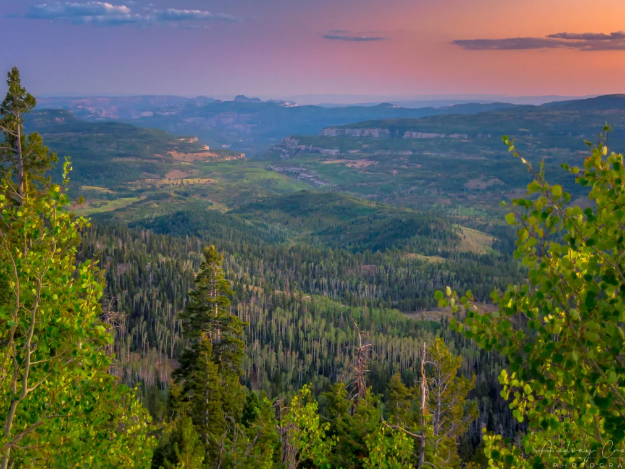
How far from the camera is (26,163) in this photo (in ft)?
126

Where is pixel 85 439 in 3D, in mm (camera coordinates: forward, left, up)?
(13051, 6036, -5450)

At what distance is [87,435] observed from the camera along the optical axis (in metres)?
13.2

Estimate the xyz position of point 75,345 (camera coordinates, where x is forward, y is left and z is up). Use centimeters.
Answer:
(1270, 615, -286)

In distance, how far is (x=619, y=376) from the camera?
818 cm

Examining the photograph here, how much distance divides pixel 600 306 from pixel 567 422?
23.1 ft

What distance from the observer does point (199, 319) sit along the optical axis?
48.5 m

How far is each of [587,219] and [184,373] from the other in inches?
1697

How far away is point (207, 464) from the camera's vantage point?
3820cm

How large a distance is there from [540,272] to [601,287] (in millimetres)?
932

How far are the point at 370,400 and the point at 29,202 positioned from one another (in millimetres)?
40556

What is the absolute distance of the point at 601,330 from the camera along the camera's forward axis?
26.1 feet

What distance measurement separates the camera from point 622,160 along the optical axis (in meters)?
9.04

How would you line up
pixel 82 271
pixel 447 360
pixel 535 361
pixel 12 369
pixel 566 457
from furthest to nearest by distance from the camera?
pixel 447 360 → pixel 12 369 → pixel 82 271 → pixel 566 457 → pixel 535 361

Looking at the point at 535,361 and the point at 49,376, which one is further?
the point at 49,376

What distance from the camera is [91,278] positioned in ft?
42.1

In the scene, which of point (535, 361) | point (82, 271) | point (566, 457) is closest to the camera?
point (535, 361)

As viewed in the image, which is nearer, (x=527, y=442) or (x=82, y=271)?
(x=527, y=442)

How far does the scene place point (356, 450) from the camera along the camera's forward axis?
40.8 metres

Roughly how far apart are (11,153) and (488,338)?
4285 cm

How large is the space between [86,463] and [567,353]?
1071cm

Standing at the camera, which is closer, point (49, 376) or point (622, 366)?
point (622, 366)

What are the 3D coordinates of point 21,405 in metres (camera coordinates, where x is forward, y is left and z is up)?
(14.49, 8.63, -5.07)
